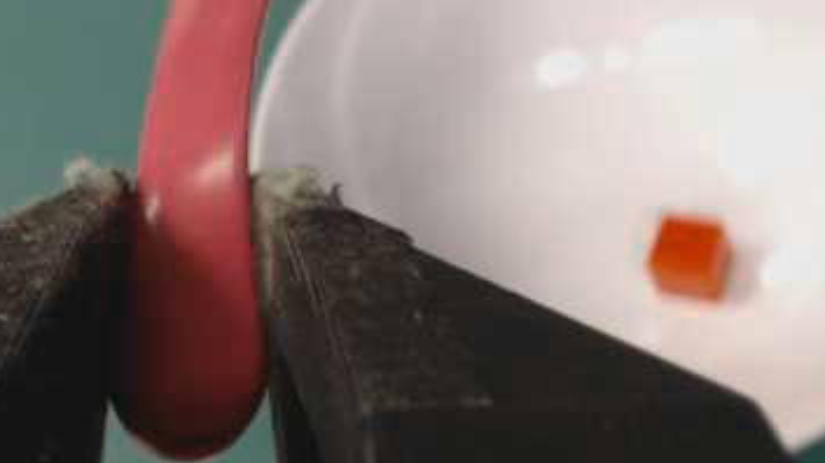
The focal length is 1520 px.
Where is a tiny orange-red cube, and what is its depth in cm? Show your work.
Position in the image: (685, 253)
Endpoints: (683, 298), (697, 218)
Size in the image = √((697 - 683)² + (298 - 218)²) = 81 px
Real size ≈ 1.9 cm
Distance = focal length × real size / size in the image = 1520 × 1.9 / 81 = 35.7 cm
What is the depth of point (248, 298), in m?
0.156
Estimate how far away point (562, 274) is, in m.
0.368
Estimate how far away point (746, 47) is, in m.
0.361
